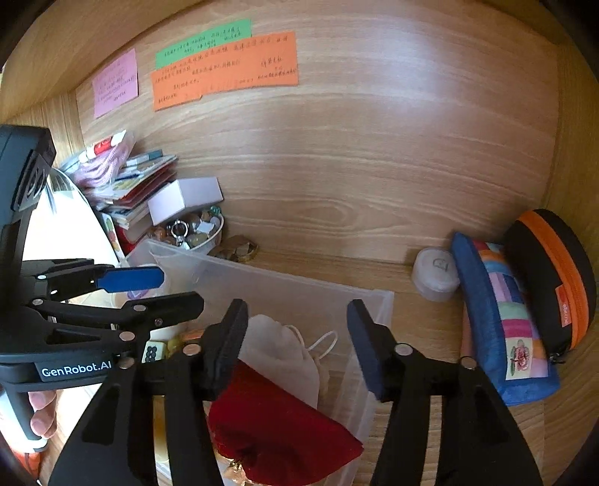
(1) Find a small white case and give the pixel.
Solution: (436, 275)
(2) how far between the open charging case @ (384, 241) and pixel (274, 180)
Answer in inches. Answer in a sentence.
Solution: I can't find the open charging case in this picture.
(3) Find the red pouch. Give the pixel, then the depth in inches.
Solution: (277, 430), 3 inches
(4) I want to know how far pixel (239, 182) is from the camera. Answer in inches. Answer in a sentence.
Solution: Pixel (239, 182) has a depth from the camera of 11 inches.
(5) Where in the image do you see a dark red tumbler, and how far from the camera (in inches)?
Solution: This image doesn't seem to have a dark red tumbler in it.
